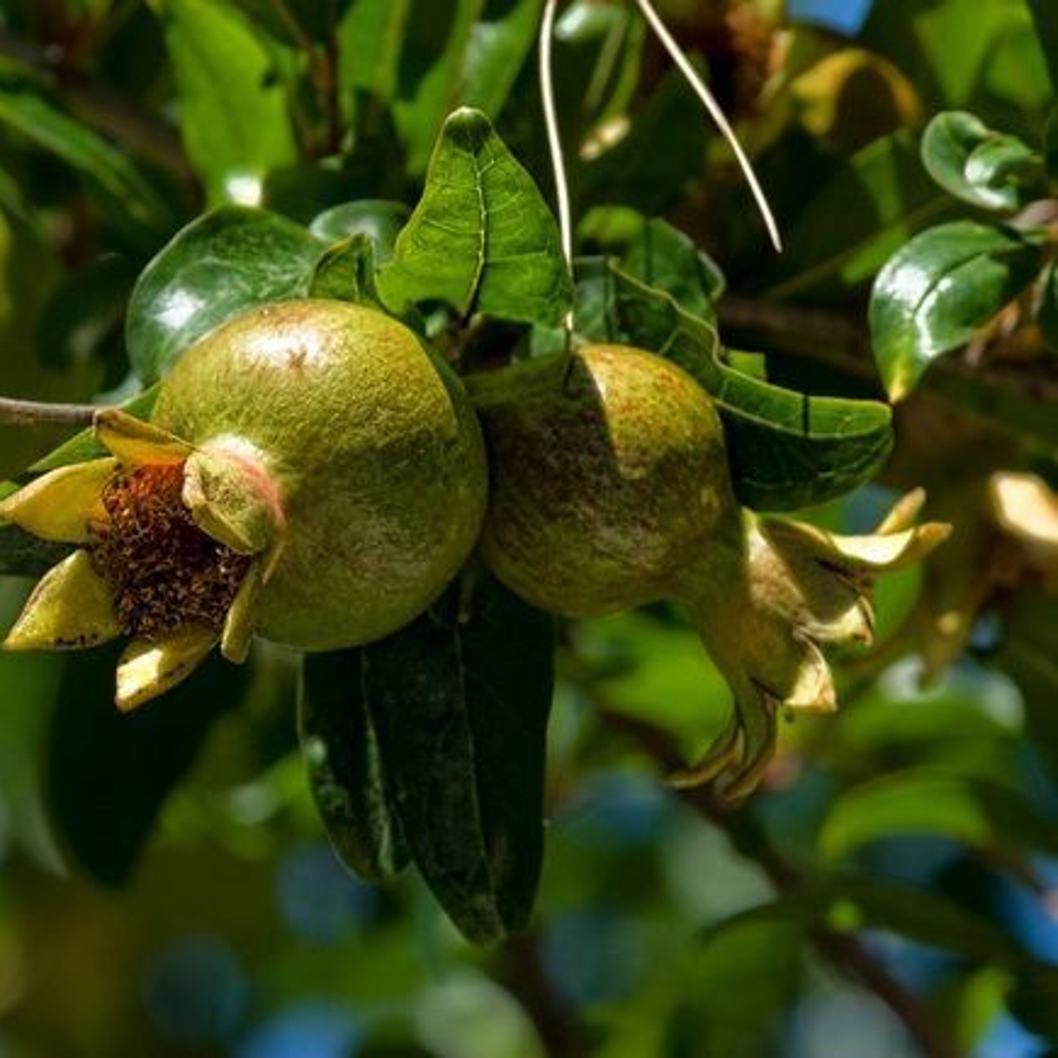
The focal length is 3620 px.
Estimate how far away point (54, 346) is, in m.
0.65
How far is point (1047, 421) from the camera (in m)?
0.66
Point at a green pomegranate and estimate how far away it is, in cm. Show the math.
Position in the image: (263, 499)
Edges: (10, 636), (463, 397)
Apparent span = √((463 - 10)² + (636 - 397)²) = 512 px
Physical span ≈ 7.3 cm
Depth = focal length · physical span / apparent span = 3620 · 7.3 / 512 = 51.6 cm
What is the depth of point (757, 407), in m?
0.56
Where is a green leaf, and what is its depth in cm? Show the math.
Position in the image: (468, 752)
Edges: (456, 587), (482, 942)
Apparent span = √((482 - 456)² + (942 - 587)²) = 356 px
Physical span ≈ 5.7 cm
Depth = focal length · physical span / apparent span = 3620 · 5.7 / 356 = 58.0 cm
